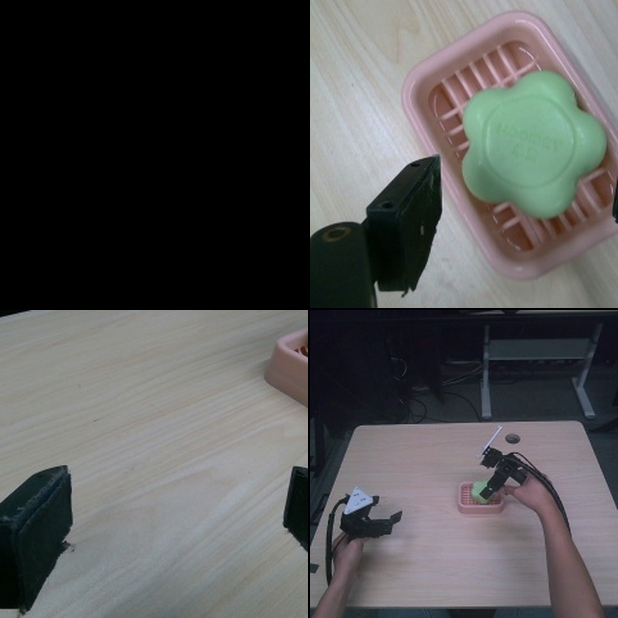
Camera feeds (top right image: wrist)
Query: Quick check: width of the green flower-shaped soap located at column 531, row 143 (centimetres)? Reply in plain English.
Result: Edge to edge, the green flower-shaped soap located at column 531, row 143 spans 6.0cm.
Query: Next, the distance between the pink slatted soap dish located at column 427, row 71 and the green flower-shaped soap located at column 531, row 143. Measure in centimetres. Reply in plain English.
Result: The actual distance between the pink slatted soap dish located at column 427, row 71 and the green flower-shaped soap located at column 531, row 143 is close to 6.8cm.
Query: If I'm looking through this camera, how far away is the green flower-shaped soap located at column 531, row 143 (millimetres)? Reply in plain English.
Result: The green flower-shaped soap located at column 531, row 143 lies at roughly 115mm from the camera.
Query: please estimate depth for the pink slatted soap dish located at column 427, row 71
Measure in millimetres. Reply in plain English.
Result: Measured from the camera, the pink slatted soap dish located at column 427, row 71 is 142mm away.
